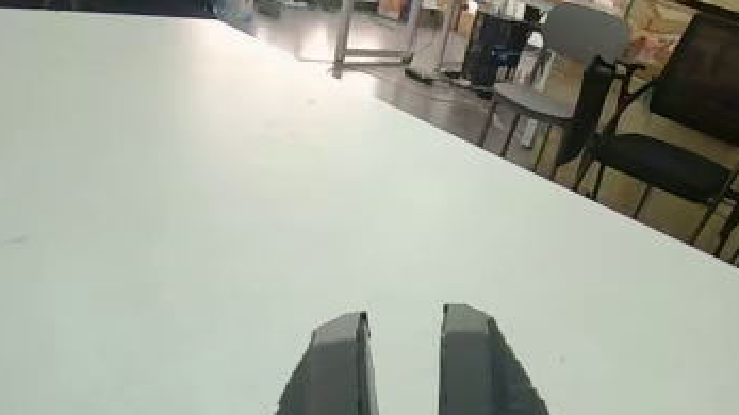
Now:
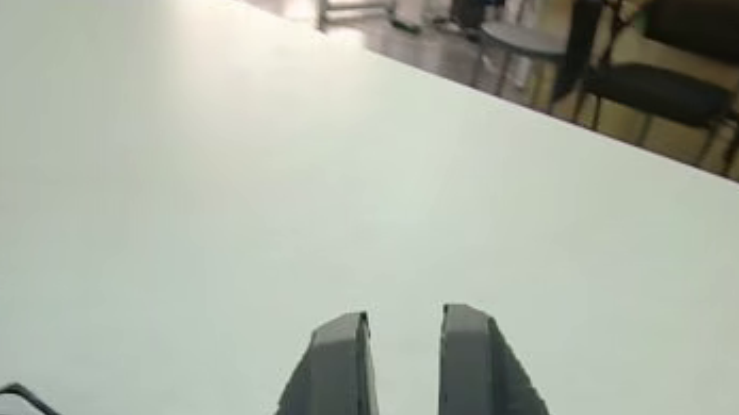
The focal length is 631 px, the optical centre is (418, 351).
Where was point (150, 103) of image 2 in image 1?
[175, 141]
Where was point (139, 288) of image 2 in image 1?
[154, 340]
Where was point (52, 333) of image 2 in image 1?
[61, 383]
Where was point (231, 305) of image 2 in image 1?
[247, 365]
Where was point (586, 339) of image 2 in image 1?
out of view
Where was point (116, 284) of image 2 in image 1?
[130, 333]
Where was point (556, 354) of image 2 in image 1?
out of view
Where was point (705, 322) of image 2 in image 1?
out of view
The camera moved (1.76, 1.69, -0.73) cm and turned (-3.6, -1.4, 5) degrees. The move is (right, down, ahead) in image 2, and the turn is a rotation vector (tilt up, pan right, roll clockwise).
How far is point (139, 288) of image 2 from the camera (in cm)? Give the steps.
Match in image 1: (154, 340)
Lens distortion: small
Without the rotation = (154, 340) rotated by (3.6, 1.4, -5) degrees = (170, 323)
Parallax in y = 323 - 288 = 35 px
Pixels from centre = 323 - 351 = -28 px
Depth = (focal length × move down - pixels from centre × move ahead) / parallax = (631 × 1.69 - (-28) × (-0.73)) / 35 = (1066.39 - 20.44) / 35 = 1045.95 / 35 = 29.9 cm
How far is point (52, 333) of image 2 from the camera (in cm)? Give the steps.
Match in image 1: (61, 383)
Lens distortion: small
Without the rotation = (61, 383) rotated by (3.6, 1.4, -5) degrees = (84, 373)
Parallax in y = 373 - 333 = 40 px
Pixels from centre = 373 - 351 = 22 px
Depth = (focal length × move down - pixels from centre × move ahead) / parallax = (631 × 1.69 - 22 × (-0.73)) / 40 = (1066.39 - (-16.06)) / 40 = 1082.45 / 40 = 27.1 cm
